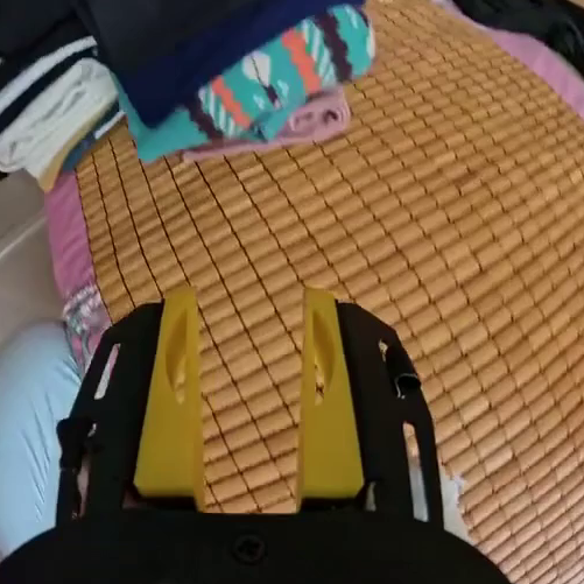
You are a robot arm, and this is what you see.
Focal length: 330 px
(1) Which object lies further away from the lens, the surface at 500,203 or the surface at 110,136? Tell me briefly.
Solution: The surface at 110,136 sits farther back.
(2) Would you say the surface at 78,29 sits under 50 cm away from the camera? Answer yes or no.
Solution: Yes
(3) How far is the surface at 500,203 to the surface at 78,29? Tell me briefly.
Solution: Best guess: 56 cm.
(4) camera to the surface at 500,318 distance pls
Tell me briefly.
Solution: Maybe 31 cm.
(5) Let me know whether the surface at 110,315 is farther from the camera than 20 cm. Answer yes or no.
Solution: Yes
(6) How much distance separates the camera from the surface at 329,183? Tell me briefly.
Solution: The depth is 38 cm.
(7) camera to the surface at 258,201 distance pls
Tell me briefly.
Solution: About 38 cm.
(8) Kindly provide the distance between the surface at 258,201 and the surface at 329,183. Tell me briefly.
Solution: About 9 cm.
